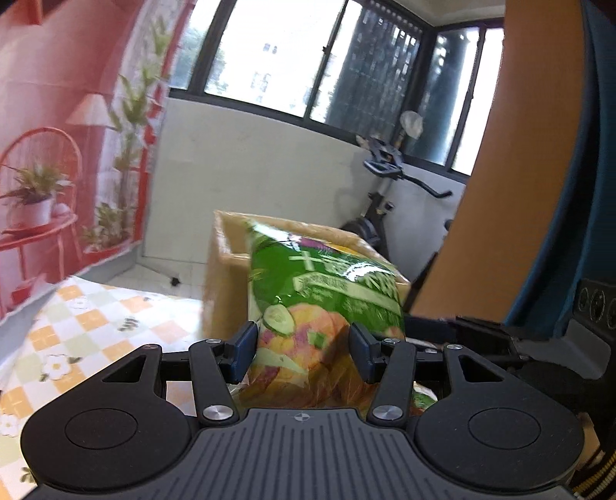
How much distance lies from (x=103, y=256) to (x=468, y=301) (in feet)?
4.601

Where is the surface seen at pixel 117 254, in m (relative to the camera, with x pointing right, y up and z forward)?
(-0.911, 0.012, 1.157)

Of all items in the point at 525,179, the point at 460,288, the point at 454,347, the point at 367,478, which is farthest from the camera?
the point at 460,288

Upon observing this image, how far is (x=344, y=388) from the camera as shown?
123 mm

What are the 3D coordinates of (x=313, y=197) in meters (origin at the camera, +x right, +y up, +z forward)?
(0.034, 0.377, 1.799)

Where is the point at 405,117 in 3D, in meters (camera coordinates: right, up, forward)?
(0.663, 0.951, 1.715)

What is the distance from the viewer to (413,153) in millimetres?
1822

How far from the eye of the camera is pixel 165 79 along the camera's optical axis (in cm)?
107.8

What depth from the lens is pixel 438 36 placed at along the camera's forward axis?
1552mm

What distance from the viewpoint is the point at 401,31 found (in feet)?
5.215

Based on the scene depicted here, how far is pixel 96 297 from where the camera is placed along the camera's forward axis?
43.8 cm

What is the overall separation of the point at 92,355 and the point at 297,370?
1.267 feet

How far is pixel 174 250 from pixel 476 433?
1.839m

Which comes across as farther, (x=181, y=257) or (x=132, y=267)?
(x=181, y=257)

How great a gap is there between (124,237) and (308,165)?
1.137 m

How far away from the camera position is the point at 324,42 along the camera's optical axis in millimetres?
1531

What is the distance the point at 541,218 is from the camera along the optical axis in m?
0.458

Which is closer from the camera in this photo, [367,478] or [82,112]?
[367,478]

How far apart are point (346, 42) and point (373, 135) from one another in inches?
28.31

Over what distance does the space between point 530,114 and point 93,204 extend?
149.1cm

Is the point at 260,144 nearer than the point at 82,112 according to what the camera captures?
No

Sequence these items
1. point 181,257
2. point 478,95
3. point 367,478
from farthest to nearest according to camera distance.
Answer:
point 181,257 → point 478,95 → point 367,478

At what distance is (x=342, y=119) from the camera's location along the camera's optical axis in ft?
5.833
